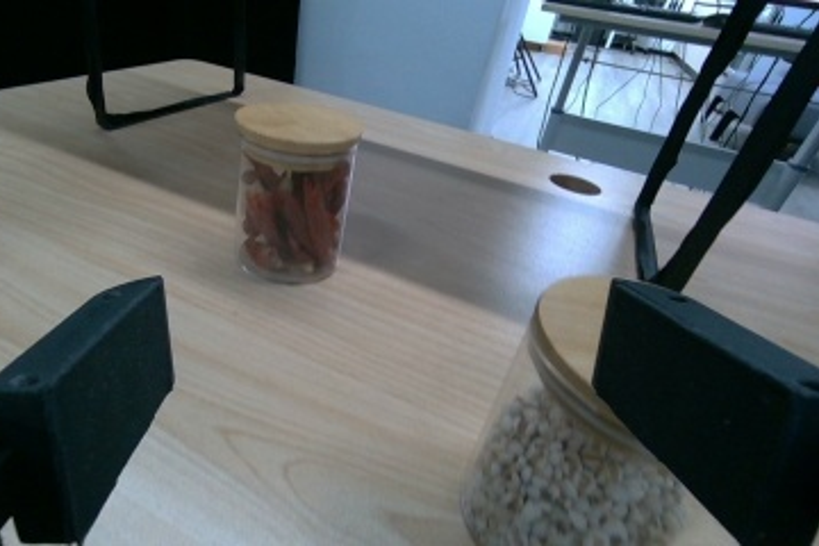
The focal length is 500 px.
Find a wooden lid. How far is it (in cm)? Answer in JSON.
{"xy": [308, 130], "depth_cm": 20.6}
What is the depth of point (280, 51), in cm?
153.5
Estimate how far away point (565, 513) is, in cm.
10.5
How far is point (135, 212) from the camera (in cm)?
26.9
